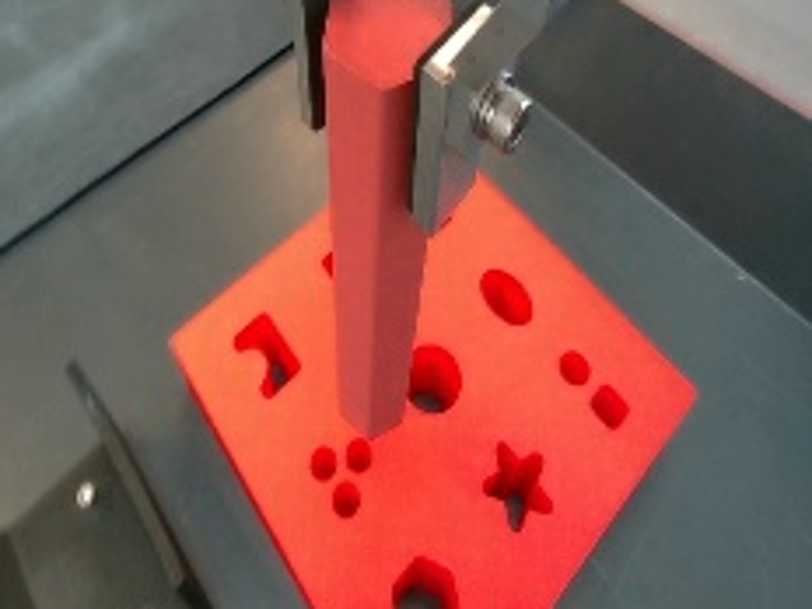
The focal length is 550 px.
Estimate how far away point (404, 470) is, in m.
0.301
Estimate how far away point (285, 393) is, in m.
0.324
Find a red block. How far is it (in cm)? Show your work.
Position in the image: (547, 407)
Edge pixels: (286, 558), (585, 284)
Size in the image = √((585 - 286)² + (558 - 284)²) = 406 px
Real size ≈ 22.4 cm
Depth = focal length · real size / size in the image = 550 · 22.4 / 406 = 30.3 cm
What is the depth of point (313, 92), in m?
0.144
